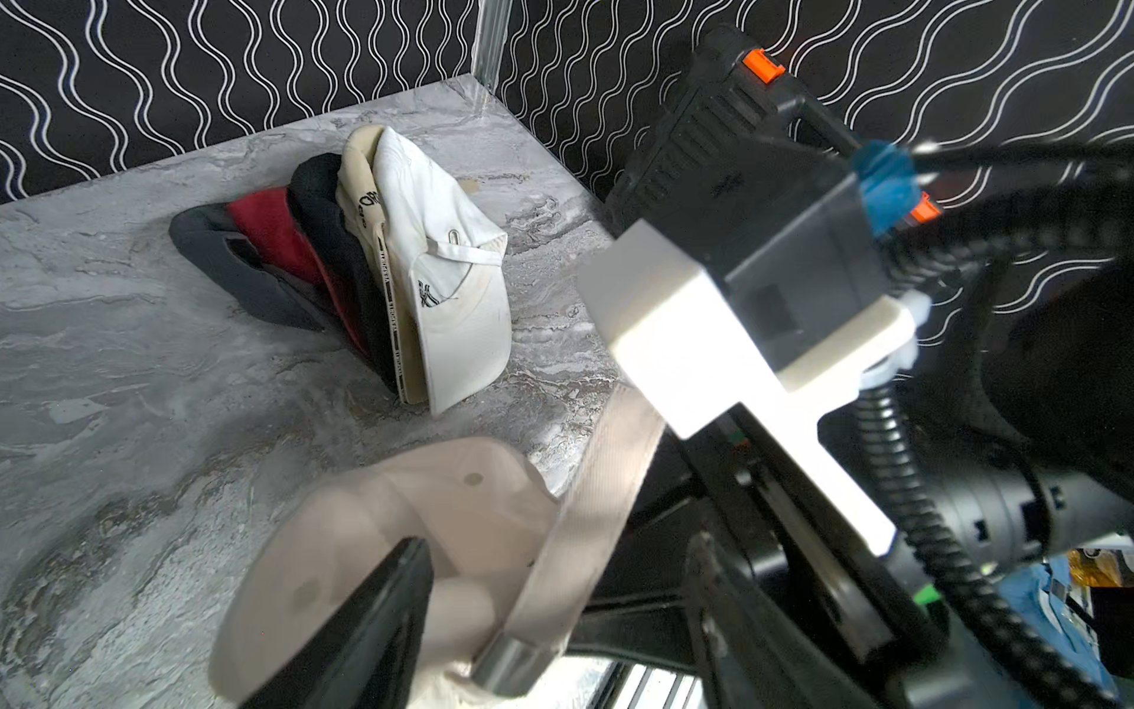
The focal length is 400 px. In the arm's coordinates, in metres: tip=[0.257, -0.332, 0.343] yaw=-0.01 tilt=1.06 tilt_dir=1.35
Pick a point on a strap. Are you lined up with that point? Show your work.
Strap: pixel (455, 252)
Spot straight below the gripper: (436, 587)
Gap right in the picture: about -0.032 m (measured in the arm's xy plane; from this camera angle, the point appears right of the landing spot)
Gap up in the picture: about 0.296 m
Picture right, in the arm's axes = (cos(yaw), sin(yaw)) = (cos(-0.01), sin(-0.01)) = (1.000, -0.010)
Picture up, in the arm's axes = (-sin(yaw), cos(yaw)) = (0.010, 1.000)
Move = gap right * picture right + gap up * picture up = -0.032 * (1.000, -0.010) + 0.296 * (0.010, 1.000) = (-0.029, 0.296) m
Goal = tip + move = (0.257, -0.332) + (-0.029, 0.296) = (0.228, -0.036) m
Distance to move = sqrt((-0.029)^2 + 0.296^2) = 0.297 m
Lined up (within 0.02 m)? 0.297 >= 0.02, so no
